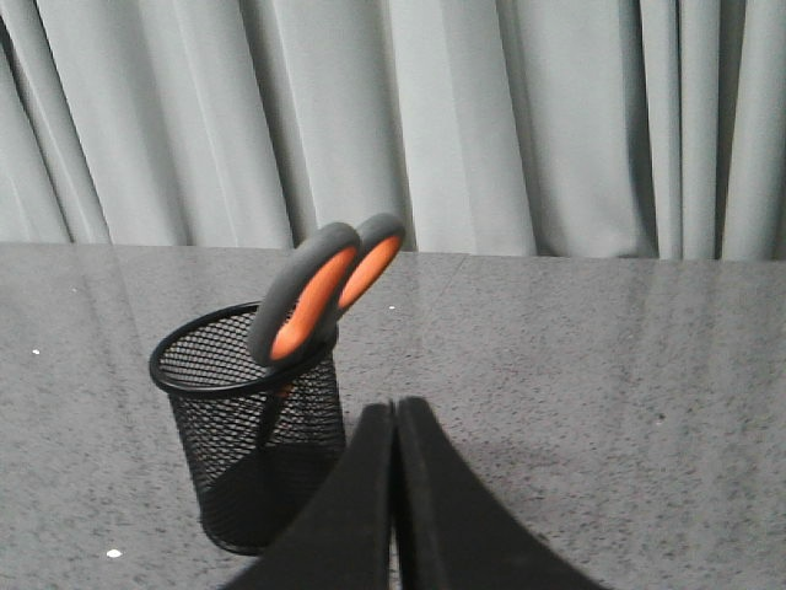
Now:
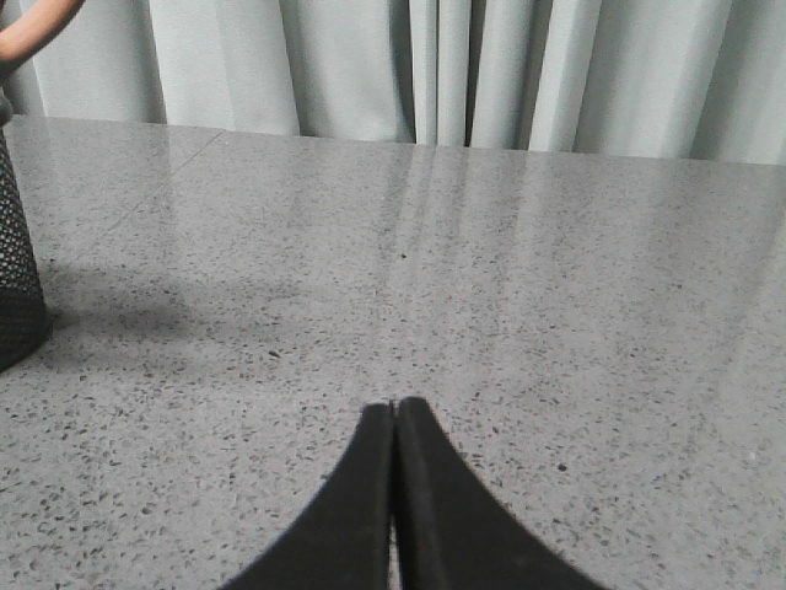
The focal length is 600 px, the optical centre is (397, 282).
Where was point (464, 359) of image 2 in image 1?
[747, 565]
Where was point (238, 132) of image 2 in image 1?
[480, 256]
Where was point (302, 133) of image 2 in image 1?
[539, 252]
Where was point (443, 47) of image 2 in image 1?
[688, 163]
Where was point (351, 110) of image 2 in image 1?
[587, 225]
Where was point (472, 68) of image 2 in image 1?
[721, 178]
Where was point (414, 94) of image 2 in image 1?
[655, 208]
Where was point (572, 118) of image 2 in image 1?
out of view
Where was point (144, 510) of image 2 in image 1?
out of view
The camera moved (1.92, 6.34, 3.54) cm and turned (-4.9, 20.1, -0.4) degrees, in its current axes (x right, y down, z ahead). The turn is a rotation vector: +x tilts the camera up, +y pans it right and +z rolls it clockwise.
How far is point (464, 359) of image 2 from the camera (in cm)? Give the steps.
Match in image 1: (747, 565)
Lens distortion: small
Without the rotation = (747, 565) rotated by (4.9, -20.1, 0.4) degrees = (496, 476)
Disparity in y = 476 - 359 = 117 px
Pixels from centre = 476 - 282 = 194 px
Depth = (focal length × move down - pixels from centre × move ahead) / disparity = (600 × 6.34 - 194 × 3.54) / 117 = (3804 - 686.76) / 117 = 3117.24 / 117 = 26.6 cm
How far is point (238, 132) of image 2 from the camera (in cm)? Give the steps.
Match in image 1: (480, 256)
Lens distortion: small
Without the rotation = (480, 256) rotated by (4.9, -20.1, 0.4) degrees = (267, 203)
Disparity in y = 203 - 132 = 71 px
Pixels from centre = 203 - 282 = -79 px
Depth = (focal length × move down - pixels from centre × move ahead) / disparity = (600 × 6.34 - (-79) × 3.54) / 71 = (3804 - (-279.66)) / 71 = 4083.66 / 71 = 57.5 cm
